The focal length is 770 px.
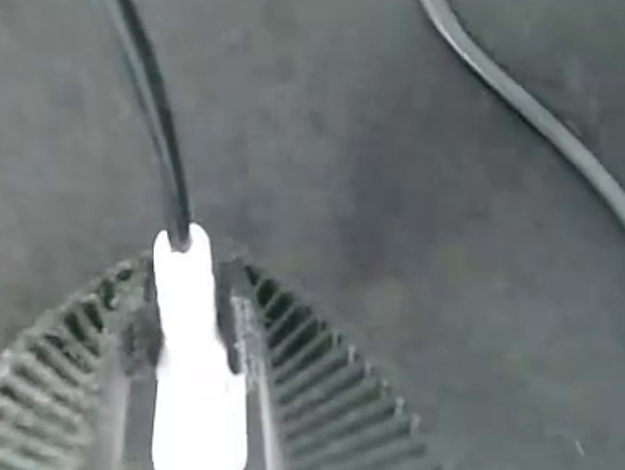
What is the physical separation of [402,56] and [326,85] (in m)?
0.017

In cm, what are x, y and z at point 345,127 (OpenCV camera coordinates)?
(0.7, -2.3, 16.7)

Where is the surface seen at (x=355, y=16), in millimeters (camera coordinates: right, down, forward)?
(9, -46, 160)

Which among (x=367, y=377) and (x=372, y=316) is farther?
(x=372, y=316)

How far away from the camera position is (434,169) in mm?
169

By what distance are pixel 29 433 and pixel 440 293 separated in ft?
0.357

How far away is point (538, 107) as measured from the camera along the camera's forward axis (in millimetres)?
164

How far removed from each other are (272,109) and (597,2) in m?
0.069

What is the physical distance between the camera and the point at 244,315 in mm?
119

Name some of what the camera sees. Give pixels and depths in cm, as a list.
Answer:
- small white two-prong plug (198, 404): 12.7 cm

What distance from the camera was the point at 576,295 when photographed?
0.177 metres

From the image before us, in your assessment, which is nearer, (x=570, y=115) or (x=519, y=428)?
(x=570, y=115)

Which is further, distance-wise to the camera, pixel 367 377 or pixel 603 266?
pixel 603 266

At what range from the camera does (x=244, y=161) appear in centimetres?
17.0

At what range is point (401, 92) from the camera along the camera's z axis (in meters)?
0.165

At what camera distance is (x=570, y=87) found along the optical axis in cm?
16.4

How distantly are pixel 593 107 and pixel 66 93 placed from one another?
0.113m

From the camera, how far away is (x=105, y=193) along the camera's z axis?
173 mm
